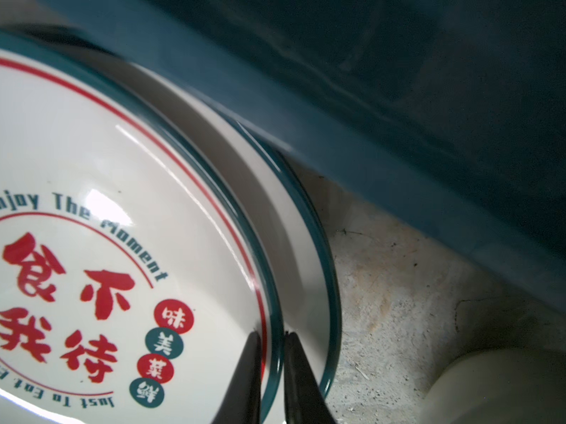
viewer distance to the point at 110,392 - 116mm
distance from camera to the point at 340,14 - 88mm
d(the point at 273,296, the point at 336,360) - 42mm
